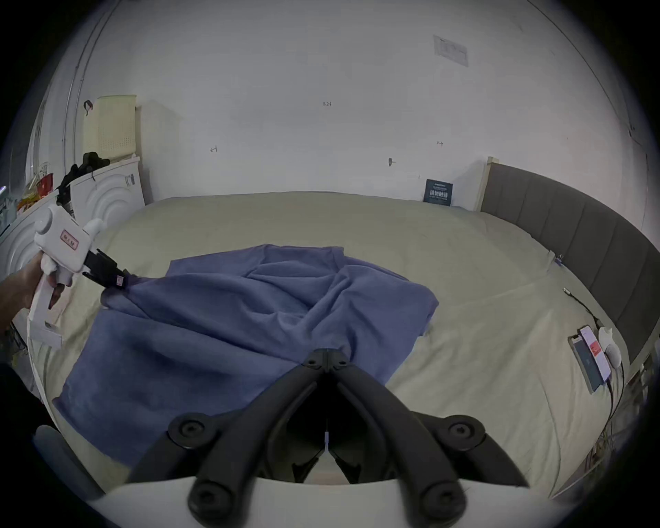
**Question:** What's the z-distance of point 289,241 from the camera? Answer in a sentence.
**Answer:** The depth is 41.3 centimetres.

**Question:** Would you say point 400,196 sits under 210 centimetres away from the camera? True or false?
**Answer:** true

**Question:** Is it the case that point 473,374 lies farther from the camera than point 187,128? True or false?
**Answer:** false

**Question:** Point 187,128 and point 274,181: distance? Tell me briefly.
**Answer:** roughly 69.1 centimetres

